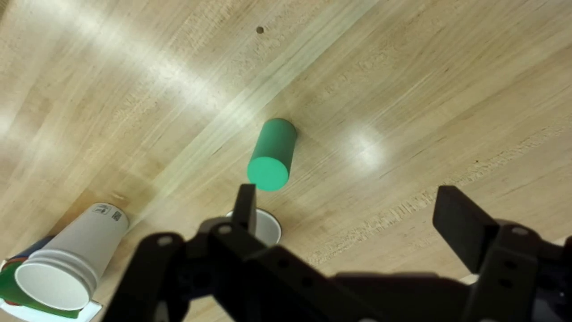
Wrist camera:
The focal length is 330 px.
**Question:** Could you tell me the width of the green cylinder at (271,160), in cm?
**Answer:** 4

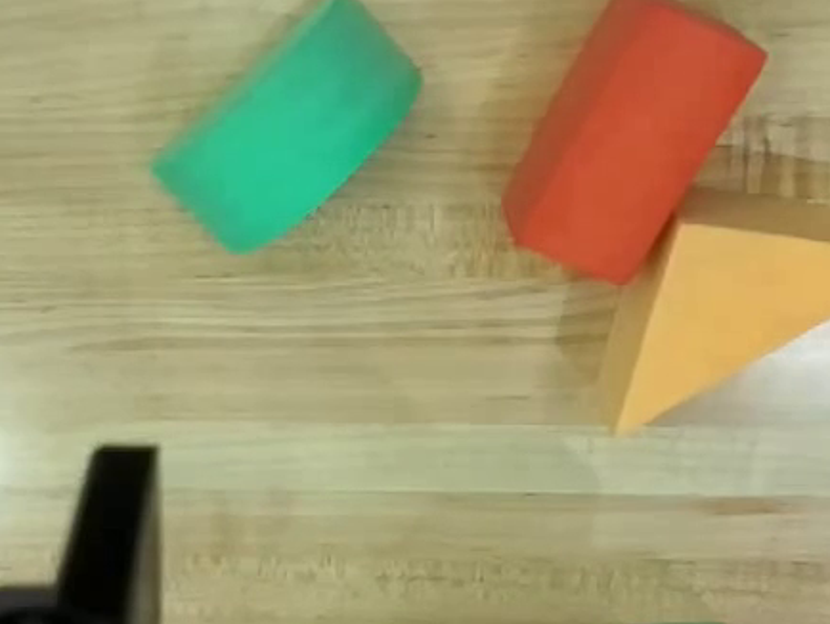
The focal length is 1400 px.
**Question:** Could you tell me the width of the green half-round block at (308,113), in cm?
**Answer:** 4

